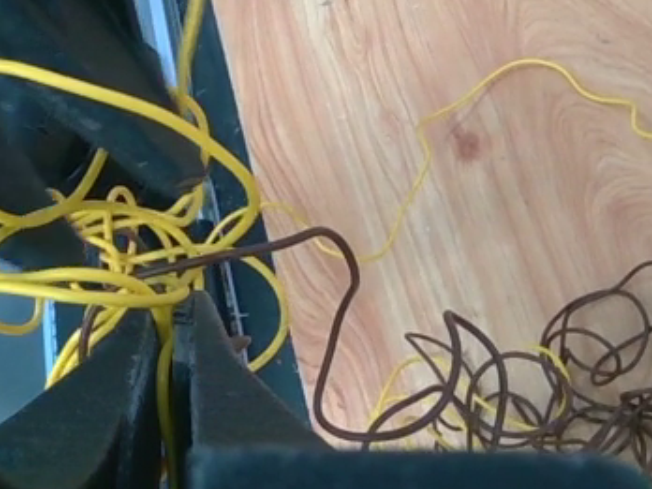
Q1. I need to know: is the spot at pixel <85, 386> nearer the camera than the spot at pixel <158, 17> is?
A1. Yes.

Q2. How far does the camera sit from the spot at pixel <210, 319>? Use centimetres.
A2. 12.5 cm.

Q3. Find the distance between the spot at pixel <607, 214> and the spot at pixel <158, 17>. Use centimetres.
A3. 33.6 cm.

Q4. Give me the range from the camera to the spot at pixel <607, 214>. Use centimetres.
A4. 35.9 cm.

Q5. What depth would a depth sensor at the camera report for the spot at pixel <92, 12>? Use centimetres.
A5. 13.5 cm.

Q6. The spot at pixel <250, 298> is how far from the camera? Use centimetres.
A6. 45.3 cm.

Q7. Determine the distance from the spot at pixel <250, 298> to the spot at pixel <493, 184>. Use centimetres.
A7. 14.8 cm.

Q8. camera to the spot at pixel <493, 184> distance pls
Use centimetres.
A8. 38.8 cm.

